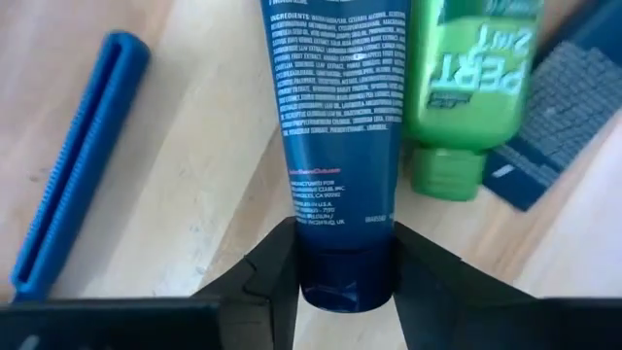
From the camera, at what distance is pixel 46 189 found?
0.308 ft

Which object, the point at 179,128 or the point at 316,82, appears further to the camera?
the point at 179,128

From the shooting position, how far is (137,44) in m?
0.089

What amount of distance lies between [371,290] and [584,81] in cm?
10.2

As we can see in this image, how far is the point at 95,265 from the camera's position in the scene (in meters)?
0.109

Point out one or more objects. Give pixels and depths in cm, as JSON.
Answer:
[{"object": "thin blue stick", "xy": [79, 166], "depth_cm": 9.3}, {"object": "dark blue tube", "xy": [339, 116], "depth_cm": 7.8}, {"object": "green tube", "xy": [470, 79], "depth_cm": 8.5}, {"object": "dark pack", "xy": [558, 107], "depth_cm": 11.0}]

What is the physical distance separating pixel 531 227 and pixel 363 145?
0.108 metres

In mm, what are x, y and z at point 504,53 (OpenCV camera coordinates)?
(52, -33, 84)

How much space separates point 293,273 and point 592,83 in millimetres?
118

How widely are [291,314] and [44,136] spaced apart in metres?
0.093

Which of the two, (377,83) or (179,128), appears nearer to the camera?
(377,83)

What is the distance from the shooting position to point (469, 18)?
0.082m

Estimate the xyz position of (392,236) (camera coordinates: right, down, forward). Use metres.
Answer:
(0.023, 0.017, 0.091)

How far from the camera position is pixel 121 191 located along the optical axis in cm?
10.5

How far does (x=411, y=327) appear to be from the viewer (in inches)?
3.17

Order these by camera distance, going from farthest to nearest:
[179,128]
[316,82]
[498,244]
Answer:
[498,244] → [179,128] → [316,82]

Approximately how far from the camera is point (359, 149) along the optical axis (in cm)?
7.9

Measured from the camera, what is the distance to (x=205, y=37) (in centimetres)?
9.9
